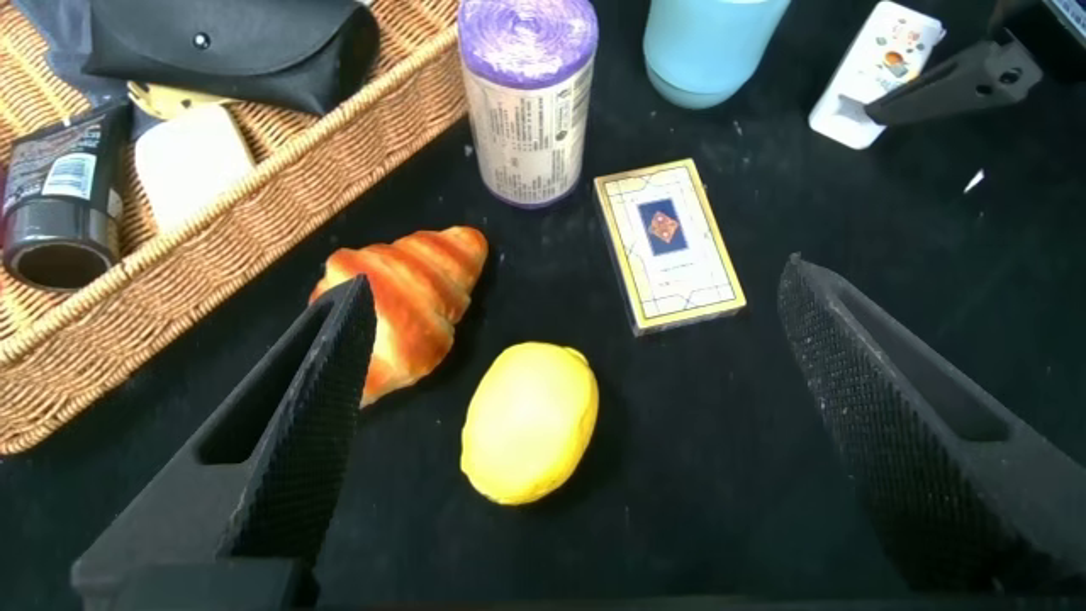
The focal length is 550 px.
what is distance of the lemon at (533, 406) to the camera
24.6 cm
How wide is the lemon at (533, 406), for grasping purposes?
5.7 cm
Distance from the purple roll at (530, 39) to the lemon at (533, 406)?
16.2 cm
